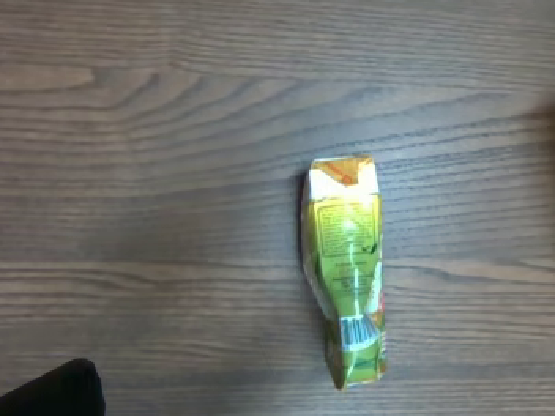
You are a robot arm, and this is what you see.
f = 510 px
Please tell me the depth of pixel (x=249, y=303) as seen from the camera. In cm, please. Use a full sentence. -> From the viewpoint of this photo, pixel (x=249, y=303) is 34.1 centimeters away.
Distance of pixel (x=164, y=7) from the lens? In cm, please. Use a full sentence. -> The camera sees pixel (x=164, y=7) at a depth of 35.2 centimeters.
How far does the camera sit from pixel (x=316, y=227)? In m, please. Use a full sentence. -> The range from the camera to pixel (x=316, y=227) is 0.289 meters.
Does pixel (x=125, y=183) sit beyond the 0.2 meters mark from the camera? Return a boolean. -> true
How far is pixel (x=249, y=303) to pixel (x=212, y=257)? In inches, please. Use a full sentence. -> distance from pixel (x=249, y=303) to pixel (x=212, y=257) is roughly 1.5 inches
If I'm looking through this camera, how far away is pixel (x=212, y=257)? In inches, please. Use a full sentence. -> The camera sees pixel (x=212, y=257) at a depth of 13.5 inches.
